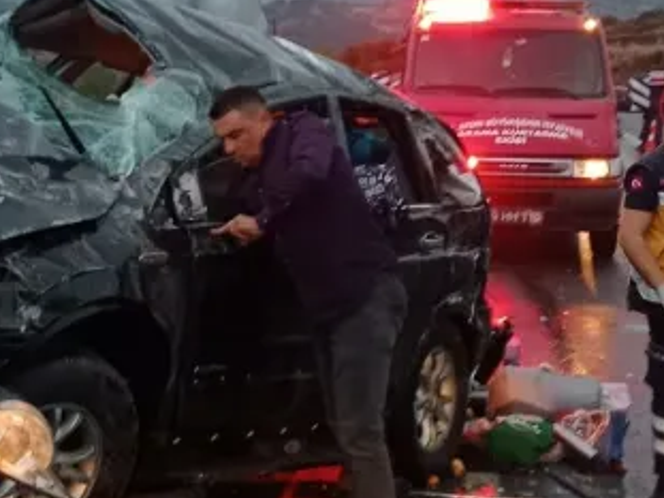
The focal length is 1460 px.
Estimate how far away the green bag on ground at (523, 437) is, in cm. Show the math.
Opposite edges: (483, 441), (555, 441)
True span ≈ 34.6 cm
Span in pixels = 555 − 483 = 72 px
Depth = focal length × true span / span in pixels = 1460 × 34.6 / 72 = 701.6 cm
